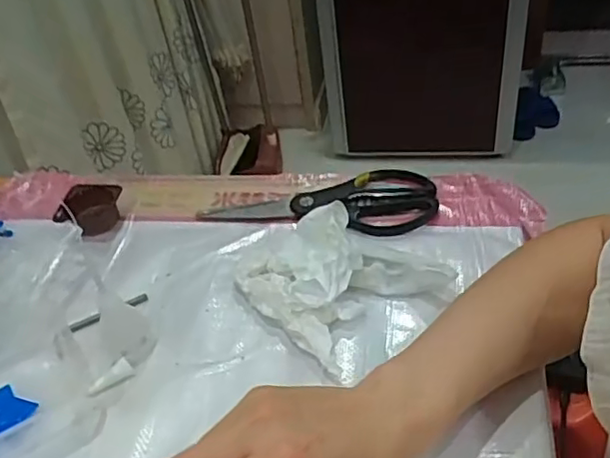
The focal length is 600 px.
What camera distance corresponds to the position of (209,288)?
512mm

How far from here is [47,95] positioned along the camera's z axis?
1207 millimetres

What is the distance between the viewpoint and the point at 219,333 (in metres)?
0.472

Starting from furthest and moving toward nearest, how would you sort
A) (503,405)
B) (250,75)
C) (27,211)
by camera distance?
(250,75) > (27,211) > (503,405)

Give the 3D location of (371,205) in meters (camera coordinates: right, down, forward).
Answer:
(0.064, -0.022, 0.574)

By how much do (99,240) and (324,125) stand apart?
1855mm

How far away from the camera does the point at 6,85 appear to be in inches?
44.01

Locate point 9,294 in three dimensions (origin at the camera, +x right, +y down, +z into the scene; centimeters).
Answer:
(-24.2, 5.4, 50.2)

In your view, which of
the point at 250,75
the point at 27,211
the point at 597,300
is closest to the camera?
the point at 597,300

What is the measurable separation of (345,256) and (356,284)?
0.133 ft

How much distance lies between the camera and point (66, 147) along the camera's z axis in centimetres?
126.8

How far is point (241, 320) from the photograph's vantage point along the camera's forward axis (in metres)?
0.480

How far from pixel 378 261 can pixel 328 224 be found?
0.185 ft

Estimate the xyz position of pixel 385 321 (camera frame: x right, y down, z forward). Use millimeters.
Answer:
(64, 73, 470)

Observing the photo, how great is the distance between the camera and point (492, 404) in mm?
387

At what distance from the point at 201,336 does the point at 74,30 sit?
3.281 ft

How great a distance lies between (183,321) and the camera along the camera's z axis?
487 millimetres

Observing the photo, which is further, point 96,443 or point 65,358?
point 65,358

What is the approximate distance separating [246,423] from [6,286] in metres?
0.316

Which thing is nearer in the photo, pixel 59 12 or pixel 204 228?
pixel 204 228

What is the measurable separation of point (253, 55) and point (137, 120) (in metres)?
0.685

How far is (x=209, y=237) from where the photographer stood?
1.874 ft
